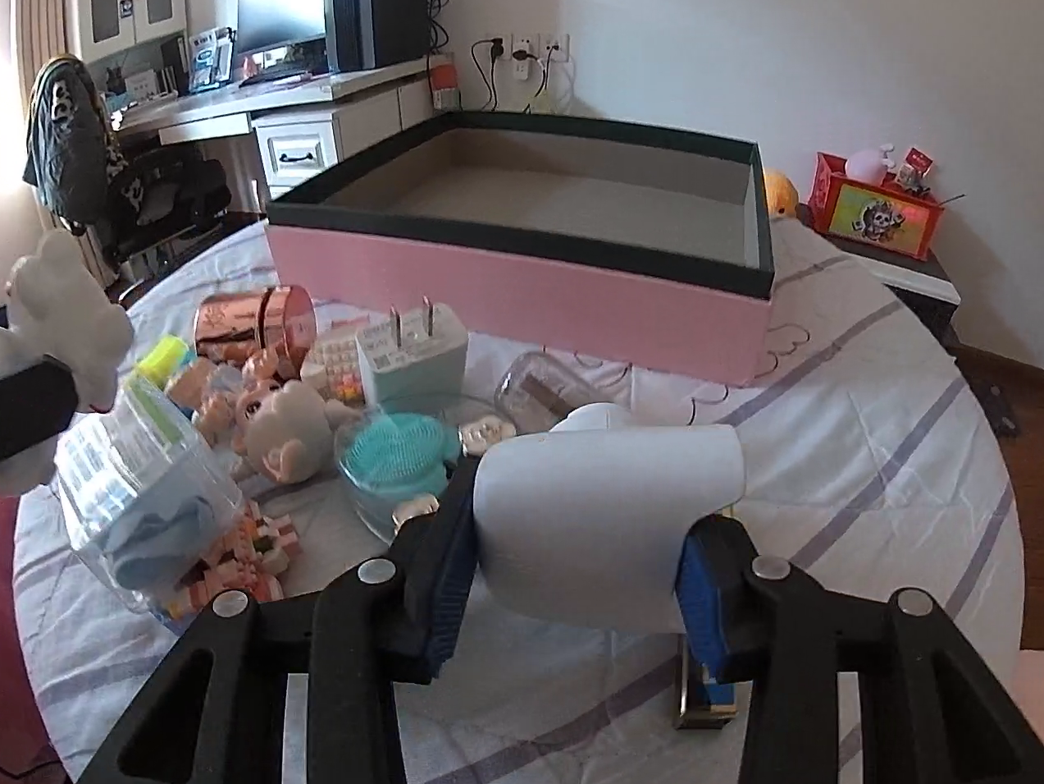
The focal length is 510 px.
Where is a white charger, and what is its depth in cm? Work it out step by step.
Location: (416, 351)
Edge pixels: (359, 356), (467, 342)
Apparent size = √((467 − 359)² + (356 − 342)²) = 109 px
Actual size ≈ 4.0 cm
Depth = focal length × actual size / apparent size = 510 × 4.0 / 109 = 18.7 cm
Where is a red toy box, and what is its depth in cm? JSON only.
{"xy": [890, 217], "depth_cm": 104.1}
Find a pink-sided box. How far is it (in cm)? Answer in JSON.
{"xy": [649, 285], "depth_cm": 20.8}
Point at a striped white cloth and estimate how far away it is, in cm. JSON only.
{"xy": [544, 740], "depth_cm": 10.7}
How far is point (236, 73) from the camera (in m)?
1.499
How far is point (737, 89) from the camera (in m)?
1.167
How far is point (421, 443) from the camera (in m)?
0.161
